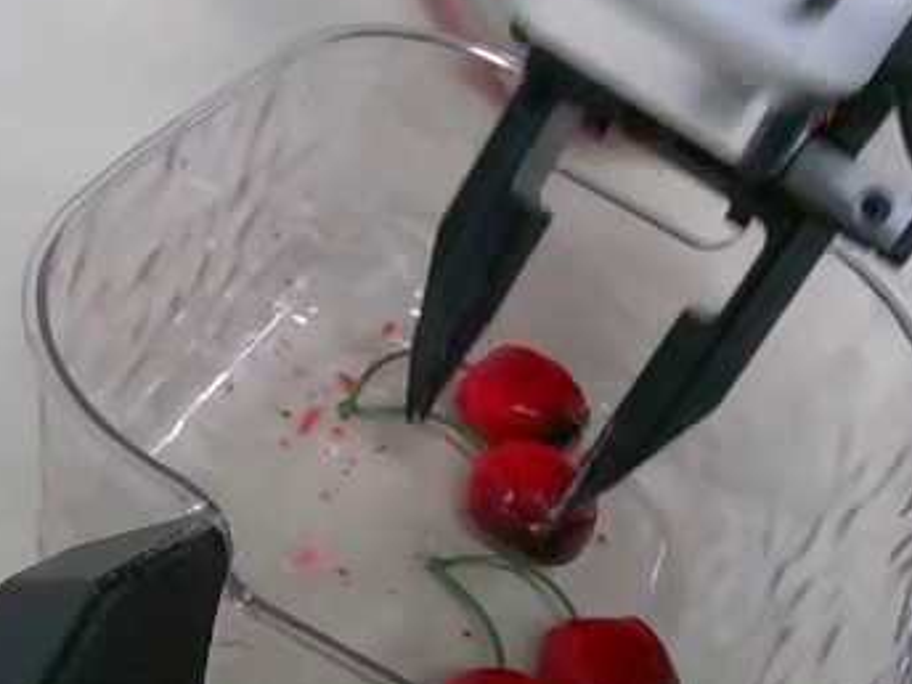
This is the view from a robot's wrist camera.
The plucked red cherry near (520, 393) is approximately 3.1 cm in width.
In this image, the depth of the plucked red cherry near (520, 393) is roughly 26.0 cm.
